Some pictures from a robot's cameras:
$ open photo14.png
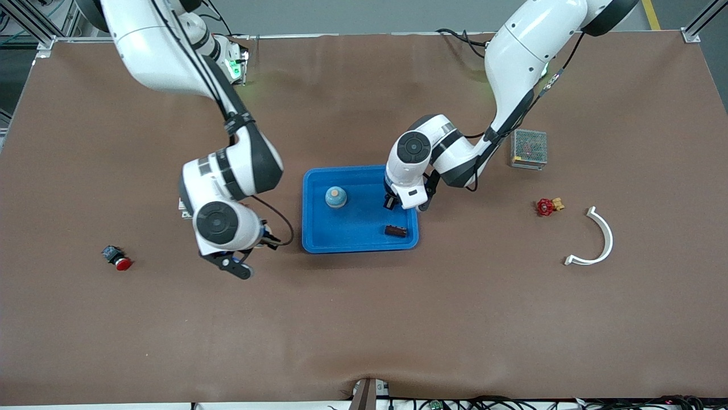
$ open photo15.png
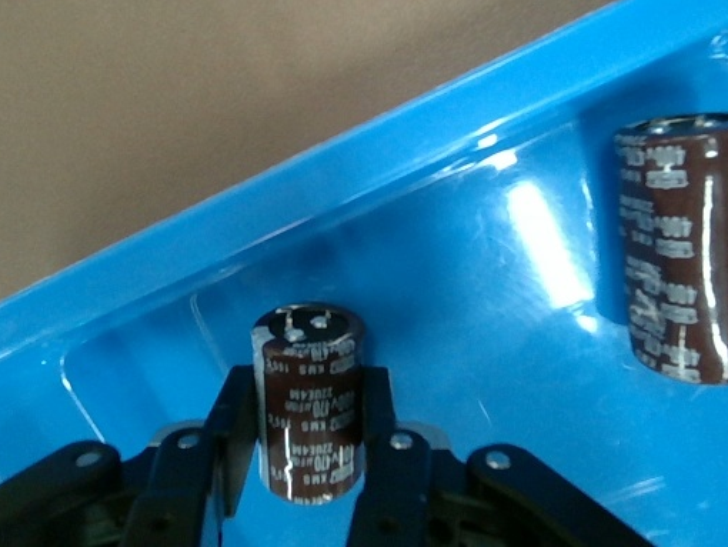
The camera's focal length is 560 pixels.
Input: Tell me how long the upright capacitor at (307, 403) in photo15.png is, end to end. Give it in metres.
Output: 0.051 metres
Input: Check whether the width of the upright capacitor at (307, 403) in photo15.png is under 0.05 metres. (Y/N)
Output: Y
